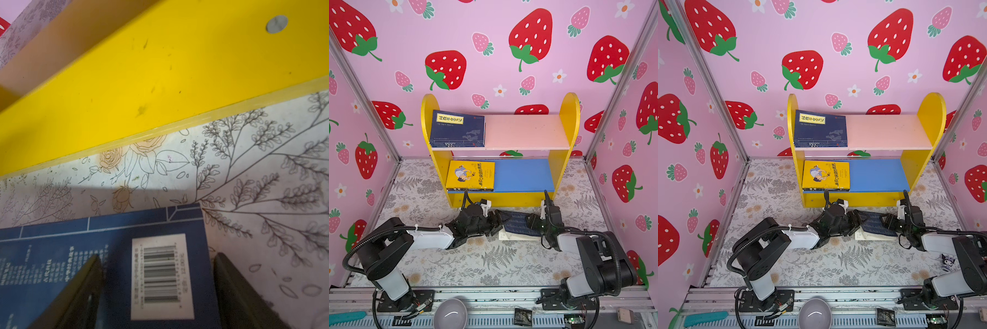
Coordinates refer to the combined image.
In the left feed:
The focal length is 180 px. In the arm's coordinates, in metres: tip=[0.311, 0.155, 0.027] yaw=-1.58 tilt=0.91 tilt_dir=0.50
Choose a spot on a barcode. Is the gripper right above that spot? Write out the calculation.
Barcode: at (161, 273)
Where the gripper would land: (155, 266)
Error right in the picture ≈ 0.005 m
Error up in the picture ≈ -0.002 m
Picture right, in the arm's axes = (cos(yaw), sin(yaw)) = (cos(-1.58), sin(-1.58)) = (-0.009, -1.000)
Picture up, in the arm's axes = (-sin(yaw), cos(yaw)) = (1.000, -0.009)
Move = error right × picture right + error up × picture up = 0.005 × (-0.009, -1.000) + (-0.002) × (1.000, -0.009) = (-0.002, -0.005) m
New position = tip + move = (0.311, 0.155) + (-0.002, -0.005) = (0.309, 0.150) m
Length of the move = √((-0.002)² + (-0.005)²) = 0.005 m
Lined up (within 0.02 m)? 0.005 < 0.02, so yes
